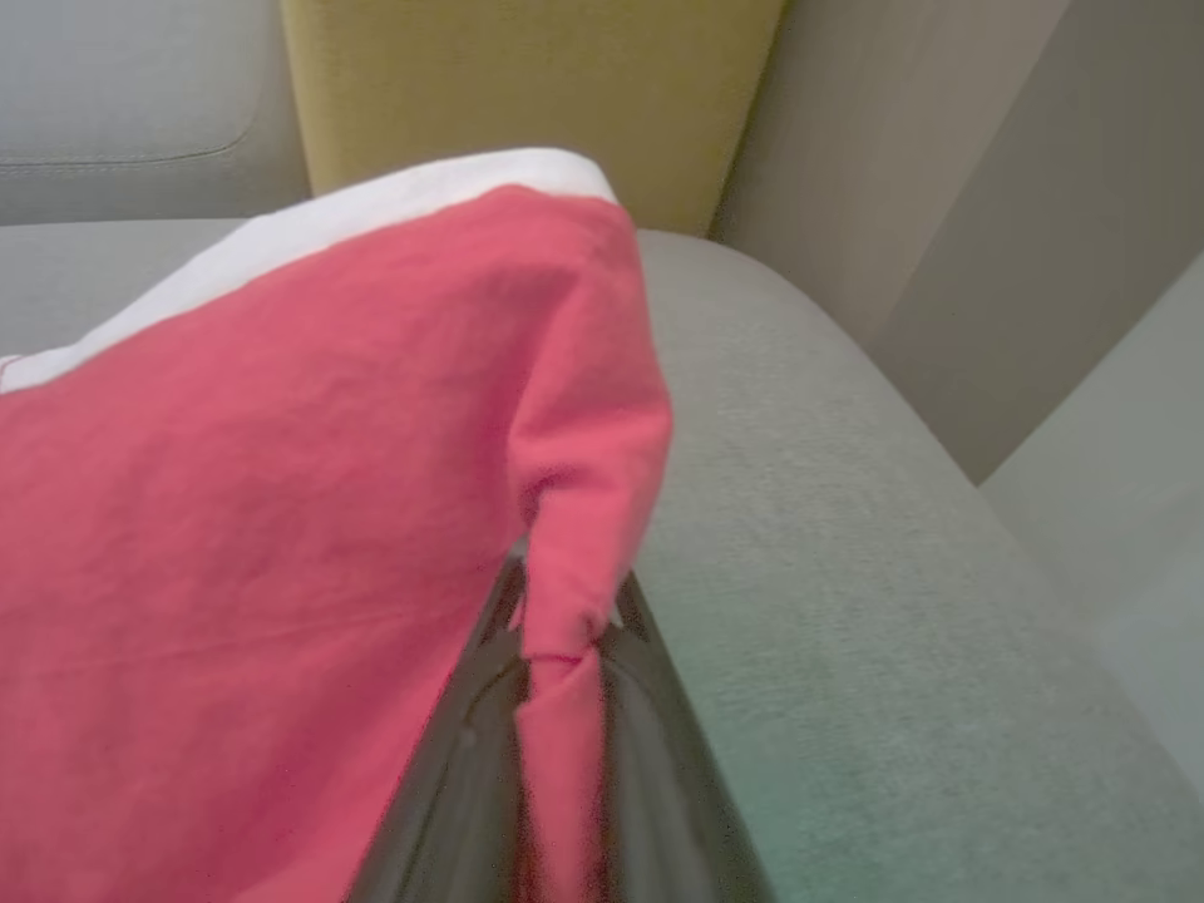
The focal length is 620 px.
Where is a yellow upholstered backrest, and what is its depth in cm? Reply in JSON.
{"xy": [615, 79], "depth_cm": 37.3}
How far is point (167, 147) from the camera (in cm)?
41.7
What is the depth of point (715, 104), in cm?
40.6
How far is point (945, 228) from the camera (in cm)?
32.2
